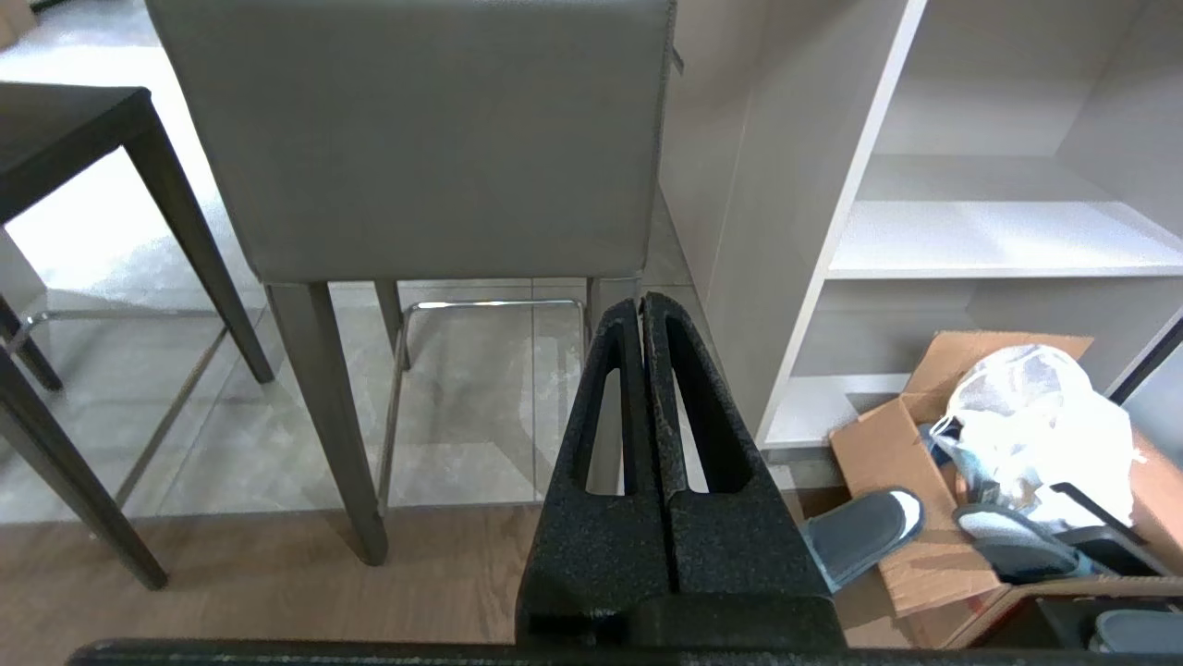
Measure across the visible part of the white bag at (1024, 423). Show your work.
True size ≈ 26.5 cm
Opposite edges: (961, 380), (1131, 496)
Apparent size = √((1131 - 961)² + (496 - 380)²) = 206 px
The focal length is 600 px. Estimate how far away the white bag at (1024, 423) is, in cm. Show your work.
Depth = focal length · true size / apparent size = 600 · 26.5 / 206 = 77.2 cm
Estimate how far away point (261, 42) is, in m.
0.42
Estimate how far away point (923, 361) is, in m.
0.87
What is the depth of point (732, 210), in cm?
106.7
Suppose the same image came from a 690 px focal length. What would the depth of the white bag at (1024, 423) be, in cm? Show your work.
Depth = focal length · true size / apparent size = 690 · 26.5 / 206 = 88.8 cm
